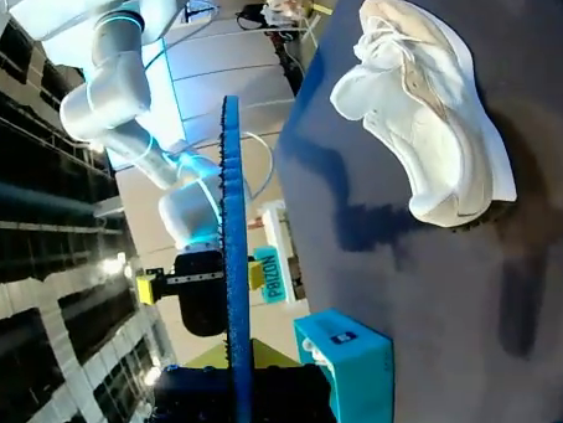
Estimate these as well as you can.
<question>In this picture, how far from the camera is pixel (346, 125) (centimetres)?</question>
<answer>50.8</answer>
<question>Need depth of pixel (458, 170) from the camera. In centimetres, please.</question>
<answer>18.1</answer>
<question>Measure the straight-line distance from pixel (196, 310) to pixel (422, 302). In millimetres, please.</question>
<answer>351</answer>
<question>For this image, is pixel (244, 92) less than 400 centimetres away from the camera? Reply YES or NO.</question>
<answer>YES.</answer>
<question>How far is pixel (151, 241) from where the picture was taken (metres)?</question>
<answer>2.176</answer>
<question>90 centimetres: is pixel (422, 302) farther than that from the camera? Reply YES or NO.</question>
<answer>NO.</answer>
